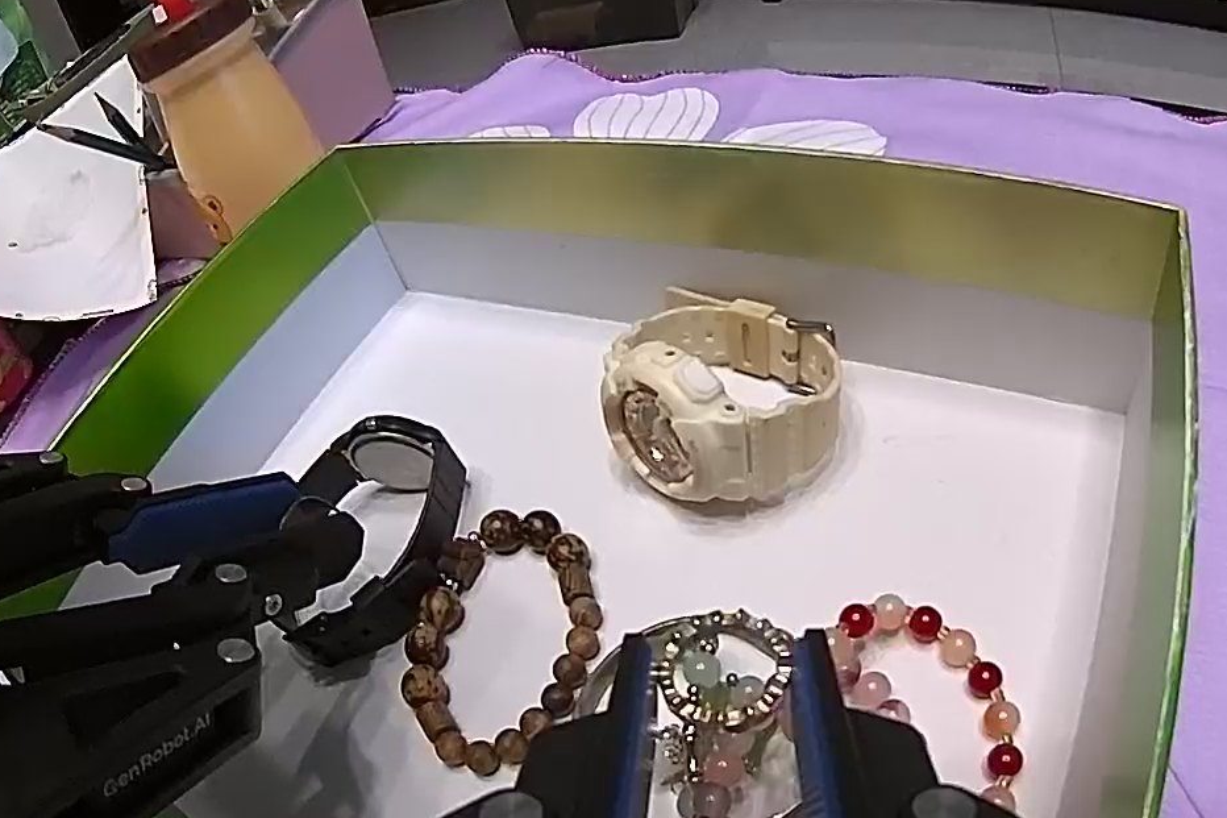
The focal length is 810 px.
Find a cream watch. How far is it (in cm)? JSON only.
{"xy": [678, 431], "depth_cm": 19.3}
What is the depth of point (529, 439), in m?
0.25
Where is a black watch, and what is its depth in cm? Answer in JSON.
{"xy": [400, 455], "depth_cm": 22.3}
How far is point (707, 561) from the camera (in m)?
0.21
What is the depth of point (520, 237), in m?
0.26
